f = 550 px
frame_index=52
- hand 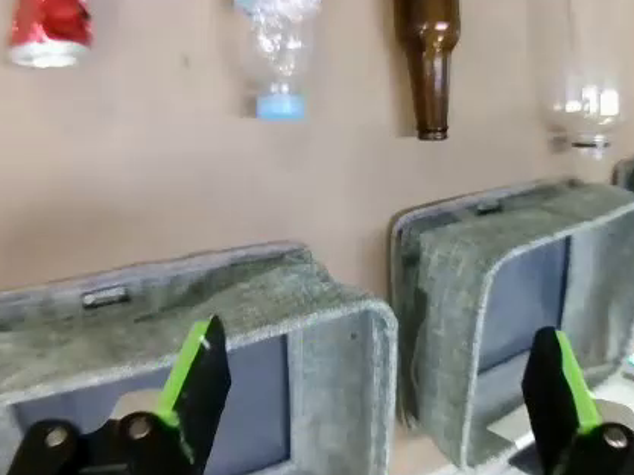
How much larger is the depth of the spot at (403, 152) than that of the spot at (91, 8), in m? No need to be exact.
0.14 m
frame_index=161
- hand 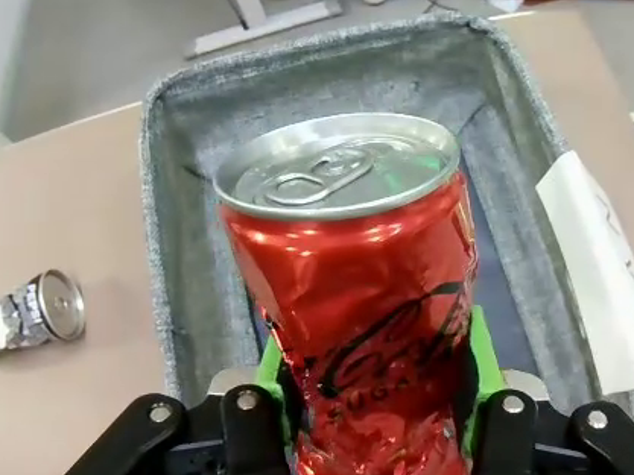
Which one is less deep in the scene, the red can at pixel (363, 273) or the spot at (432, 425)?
the red can at pixel (363, 273)
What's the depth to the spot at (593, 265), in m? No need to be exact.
0.26 m
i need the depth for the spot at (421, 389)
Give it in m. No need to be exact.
0.13 m
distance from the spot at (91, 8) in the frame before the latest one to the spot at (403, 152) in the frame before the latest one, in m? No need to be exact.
0.28 m
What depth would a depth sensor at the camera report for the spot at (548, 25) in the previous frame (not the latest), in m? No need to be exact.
0.53 m
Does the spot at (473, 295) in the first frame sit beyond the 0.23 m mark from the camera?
yes
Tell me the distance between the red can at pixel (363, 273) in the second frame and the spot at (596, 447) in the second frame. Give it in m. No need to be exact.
0.06 m
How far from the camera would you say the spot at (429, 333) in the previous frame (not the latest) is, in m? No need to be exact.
0.44 m
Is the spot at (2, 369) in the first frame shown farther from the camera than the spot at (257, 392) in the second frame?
yes
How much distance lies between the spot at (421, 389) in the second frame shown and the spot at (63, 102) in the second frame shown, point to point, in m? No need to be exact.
1.92 m
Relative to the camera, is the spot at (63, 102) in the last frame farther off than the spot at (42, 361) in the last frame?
yes
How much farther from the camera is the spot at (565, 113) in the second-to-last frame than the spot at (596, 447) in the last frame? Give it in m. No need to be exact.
0.47 m
